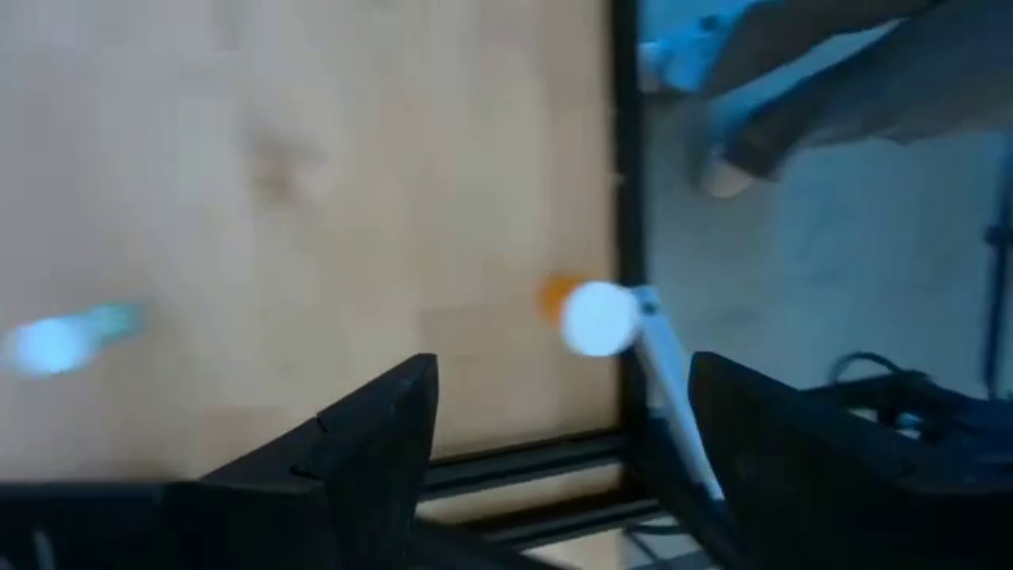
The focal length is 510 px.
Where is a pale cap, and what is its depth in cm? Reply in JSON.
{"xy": [589, 314], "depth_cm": 30.2}
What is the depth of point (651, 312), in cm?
37.4
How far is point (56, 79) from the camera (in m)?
0.269
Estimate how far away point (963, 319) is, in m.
1.600
